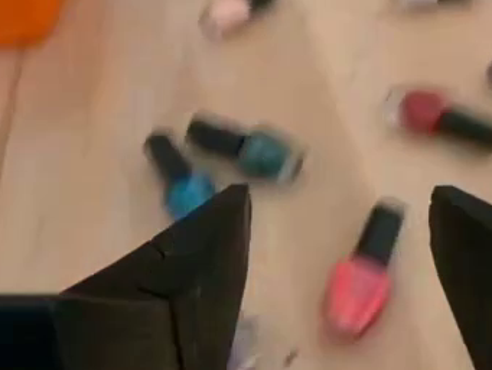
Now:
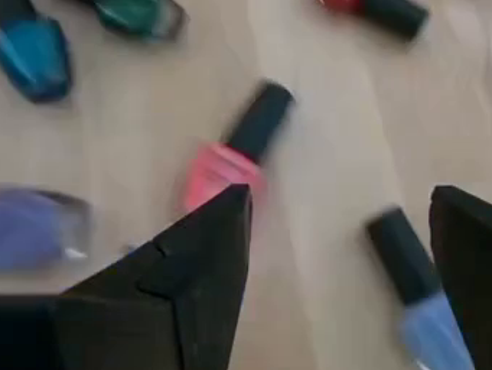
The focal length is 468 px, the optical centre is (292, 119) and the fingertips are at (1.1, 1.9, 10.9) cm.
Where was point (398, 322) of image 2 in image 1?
out of view
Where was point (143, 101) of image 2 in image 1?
[283, 233]
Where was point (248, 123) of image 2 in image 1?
[373, 241]
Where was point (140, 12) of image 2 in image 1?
[273, 159]
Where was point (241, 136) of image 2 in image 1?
[365, 251]
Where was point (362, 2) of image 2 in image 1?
[445, 123]
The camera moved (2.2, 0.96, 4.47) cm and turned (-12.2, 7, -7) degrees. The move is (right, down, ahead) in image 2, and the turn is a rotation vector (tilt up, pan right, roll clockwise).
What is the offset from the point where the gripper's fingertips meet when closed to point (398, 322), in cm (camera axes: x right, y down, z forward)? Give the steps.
Same point in image 1: out of view, so can't triangulate
Depth ≈ 15.9 cm
Right of the camera = (x − centre x) × depth ÷ focal length = (398 − 292) × 15.9 ÷ 468 = 3.6 cm
Down from the camera = (y − centre y) × depth ÷ focal length = (322 − 119) × 15.9 ÷ 468 = 6.9 cm
Offset = (right, down, depth) − fingertips = (3.6, 6.9, 15.9) − (1.1, 1.9, 10.9) = (2.5, 5.0, 5.0) cm
Between the fingers? no
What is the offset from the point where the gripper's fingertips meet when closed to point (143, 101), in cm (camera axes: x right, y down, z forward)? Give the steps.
Same point in image 1: (283, 233)
Lens distortion: small
Without the rotation = (283, 233) rotated by (12.2, -7, 7) degrees = (219, 127)
Shift in x = 219 − 143 = 76 px
Pixels from centre = 219 − 292 = -73 px
Depth = (focal length × move right − pixels from centre × move ahead) ÷ shift = (468 × 2.2 − (-73) × 4.47) ÷ 76 = (1029.6 − (-326.31)) ÷ 76 = 1355.91 ÷ 76 = 17.8 cm
Right of the camera = (x − centre x) × depth ÷ focal length = (143 − 292) × 17.8 ÷ 468 = -5.7 cm
Down from the camera = (y − centre y) × depth ÷ focal length = (101 − 119) × 17.8 ÷ 468 = -0.7 cm
Offset = (right, down, depth) − fingertips = (-5.7, -0.7, 17.8) − (1.1, 1.9, 10.9) = (-6.8, -2.6, 6.9) cm
Between the fingers? no
